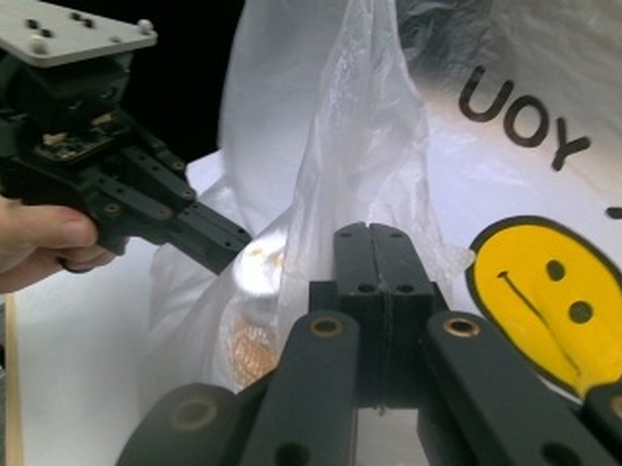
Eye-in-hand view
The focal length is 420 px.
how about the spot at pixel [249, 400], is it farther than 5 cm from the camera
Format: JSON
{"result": true}
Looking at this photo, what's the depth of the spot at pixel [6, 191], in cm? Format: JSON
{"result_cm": 21.5}
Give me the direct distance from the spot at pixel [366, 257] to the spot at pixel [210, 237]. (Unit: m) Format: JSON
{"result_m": 0.136}
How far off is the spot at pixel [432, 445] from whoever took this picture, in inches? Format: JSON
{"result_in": 2.7}
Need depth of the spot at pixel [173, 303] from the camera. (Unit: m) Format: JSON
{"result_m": 0.352}
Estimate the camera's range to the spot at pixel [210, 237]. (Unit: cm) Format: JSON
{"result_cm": 21.5}
